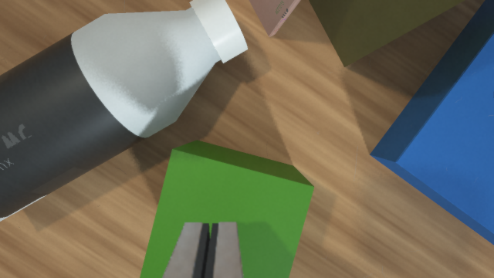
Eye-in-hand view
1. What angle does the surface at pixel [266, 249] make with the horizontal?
0 deg
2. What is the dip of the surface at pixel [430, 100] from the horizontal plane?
90 deg
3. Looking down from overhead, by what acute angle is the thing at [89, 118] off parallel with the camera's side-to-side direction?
29 deg
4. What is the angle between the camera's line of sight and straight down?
3 deg
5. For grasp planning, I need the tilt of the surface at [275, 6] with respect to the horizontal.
76 deg
